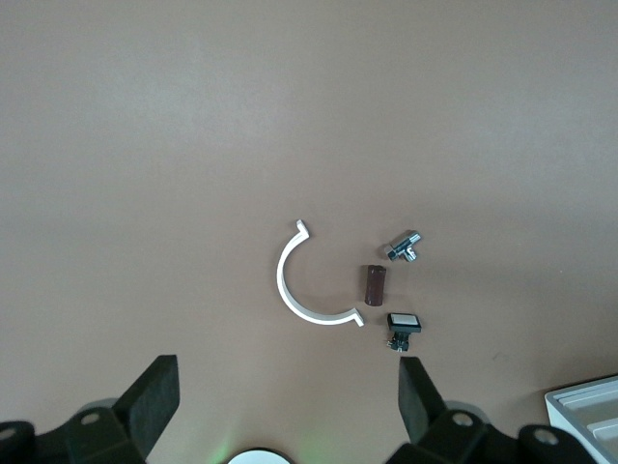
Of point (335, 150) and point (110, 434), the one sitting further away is point (335, 150).
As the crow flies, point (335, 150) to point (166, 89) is 27.0 cm.
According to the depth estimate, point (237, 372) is 66.2 cm from the camera.
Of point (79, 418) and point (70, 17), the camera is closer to point (79, 418).
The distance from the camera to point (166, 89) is 55.9 cm.
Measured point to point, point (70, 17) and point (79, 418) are 63.8 cm apart.
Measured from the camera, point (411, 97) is 55.1 cm away.
